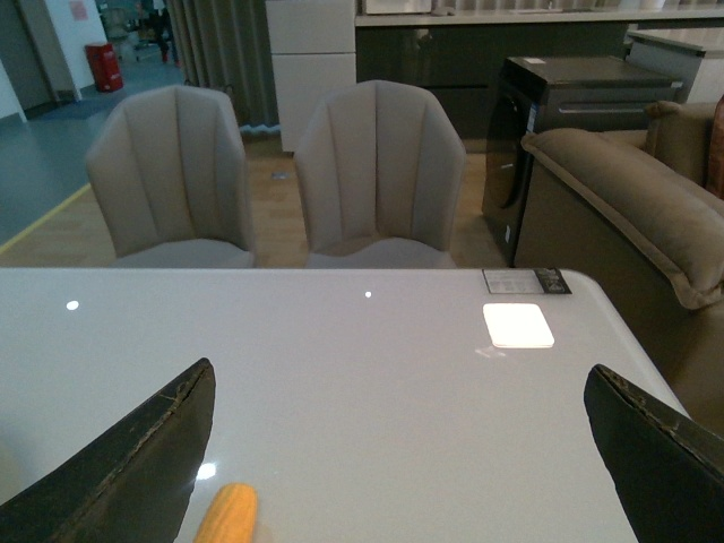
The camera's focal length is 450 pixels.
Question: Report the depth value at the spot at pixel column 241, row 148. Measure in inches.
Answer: 45.5

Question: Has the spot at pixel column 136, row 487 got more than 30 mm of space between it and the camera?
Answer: yes

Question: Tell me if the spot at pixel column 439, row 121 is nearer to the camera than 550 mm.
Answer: no

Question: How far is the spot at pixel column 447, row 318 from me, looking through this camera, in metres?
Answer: 0.706

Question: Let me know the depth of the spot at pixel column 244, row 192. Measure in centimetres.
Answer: 120.2

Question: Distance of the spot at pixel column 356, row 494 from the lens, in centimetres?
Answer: 45.1

